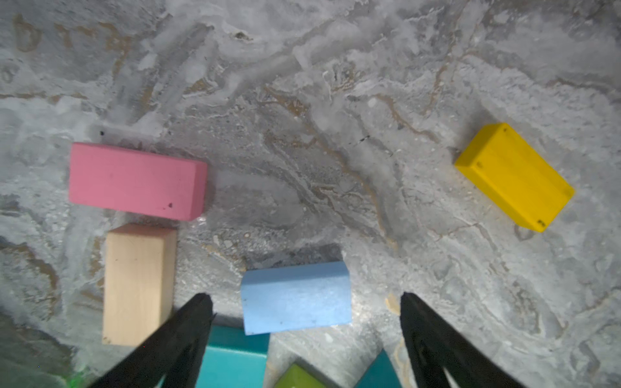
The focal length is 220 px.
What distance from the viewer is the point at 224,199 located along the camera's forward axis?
12.7cm

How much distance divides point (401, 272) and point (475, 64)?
12.4 cm

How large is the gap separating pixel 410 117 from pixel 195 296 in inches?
5.48

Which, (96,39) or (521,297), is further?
(521,297)

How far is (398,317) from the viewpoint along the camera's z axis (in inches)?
5.54

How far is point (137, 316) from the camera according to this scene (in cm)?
11.9

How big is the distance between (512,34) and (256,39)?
0.146 meters

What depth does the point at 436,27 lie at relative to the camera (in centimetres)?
12.2

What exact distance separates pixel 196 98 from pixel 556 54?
0.209 m

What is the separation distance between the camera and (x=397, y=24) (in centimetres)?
12.1

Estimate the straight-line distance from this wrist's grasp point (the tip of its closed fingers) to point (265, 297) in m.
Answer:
0.034

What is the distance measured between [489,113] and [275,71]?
0.420 ft

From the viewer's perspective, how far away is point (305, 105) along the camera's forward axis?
123mm

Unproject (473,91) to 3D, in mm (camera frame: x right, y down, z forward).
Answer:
(98, -50, 127)

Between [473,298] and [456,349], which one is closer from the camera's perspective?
[456,349]

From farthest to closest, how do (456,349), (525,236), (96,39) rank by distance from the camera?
(525,236)
(96,39)
(456,349)

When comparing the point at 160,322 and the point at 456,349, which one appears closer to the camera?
the point at 456,349

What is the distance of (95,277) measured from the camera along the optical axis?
130 millimetres

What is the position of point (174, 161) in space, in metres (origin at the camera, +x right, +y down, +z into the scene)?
(-0.066, -0.011, 0.109)

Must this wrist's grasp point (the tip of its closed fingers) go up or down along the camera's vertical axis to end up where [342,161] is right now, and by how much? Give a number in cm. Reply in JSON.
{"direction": "up", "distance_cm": 6.3}

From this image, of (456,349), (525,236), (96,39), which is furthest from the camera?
(525,236)

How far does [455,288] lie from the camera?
140mm

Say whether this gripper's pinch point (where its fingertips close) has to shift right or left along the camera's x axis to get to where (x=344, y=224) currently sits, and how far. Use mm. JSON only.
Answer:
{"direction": "right", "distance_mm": 23}

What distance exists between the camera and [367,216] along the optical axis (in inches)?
5.20

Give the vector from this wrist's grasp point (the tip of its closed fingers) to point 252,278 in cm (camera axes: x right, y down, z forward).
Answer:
(-3.0, -0.1, 2.6)

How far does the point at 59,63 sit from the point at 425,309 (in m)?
0.207

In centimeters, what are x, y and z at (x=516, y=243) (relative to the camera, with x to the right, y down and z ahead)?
(13.5, 3.6, 13.9)
